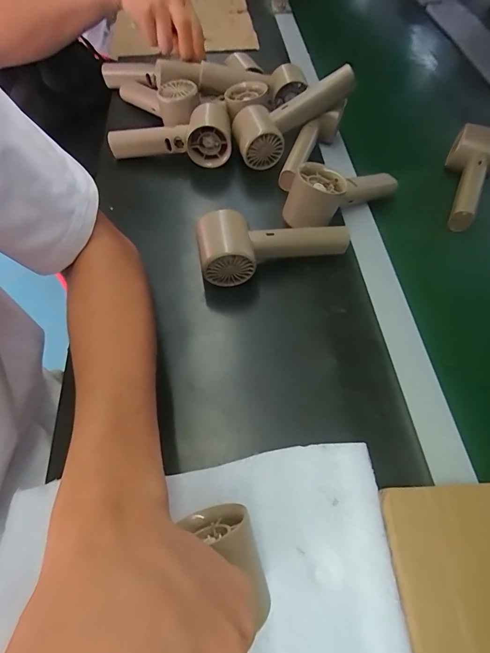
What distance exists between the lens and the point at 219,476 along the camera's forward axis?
10.60 inches

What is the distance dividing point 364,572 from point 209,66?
59.8cm

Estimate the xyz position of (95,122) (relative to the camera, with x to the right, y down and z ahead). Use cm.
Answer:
(-30.5, -41.7, 70.9)

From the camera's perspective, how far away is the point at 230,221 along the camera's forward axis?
35.5 cm

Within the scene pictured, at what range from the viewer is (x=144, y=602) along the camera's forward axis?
0.13m

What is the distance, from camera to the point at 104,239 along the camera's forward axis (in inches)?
11.23

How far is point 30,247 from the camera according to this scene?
9.21 inches

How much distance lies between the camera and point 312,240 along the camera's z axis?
14.32 inches

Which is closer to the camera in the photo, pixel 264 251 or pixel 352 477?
pixel 352 477

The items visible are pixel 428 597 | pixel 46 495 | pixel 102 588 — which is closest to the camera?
pixel 102 588

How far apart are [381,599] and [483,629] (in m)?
0.06

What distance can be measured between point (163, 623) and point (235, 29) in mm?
907

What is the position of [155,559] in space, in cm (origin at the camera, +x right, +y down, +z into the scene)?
(-3.8, 9.8, 14.6)

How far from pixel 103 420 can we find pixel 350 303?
262 millimetres

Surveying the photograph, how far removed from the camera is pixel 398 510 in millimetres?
254

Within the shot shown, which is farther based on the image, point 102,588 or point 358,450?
point 358,450

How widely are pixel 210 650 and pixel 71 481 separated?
9.4 centimetres

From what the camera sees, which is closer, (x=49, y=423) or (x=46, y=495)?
(x=46, y=495)

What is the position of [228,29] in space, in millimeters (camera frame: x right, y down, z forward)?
(-33, -608, 709)

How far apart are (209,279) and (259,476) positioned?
7.55 inches

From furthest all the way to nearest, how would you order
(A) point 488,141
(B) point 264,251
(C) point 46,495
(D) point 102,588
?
(A) point 488,141
(B) point 264,251
(C) point 46,495
(D) point 102,588

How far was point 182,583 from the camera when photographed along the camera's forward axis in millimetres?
140

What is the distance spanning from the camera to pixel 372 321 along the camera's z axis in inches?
13.69
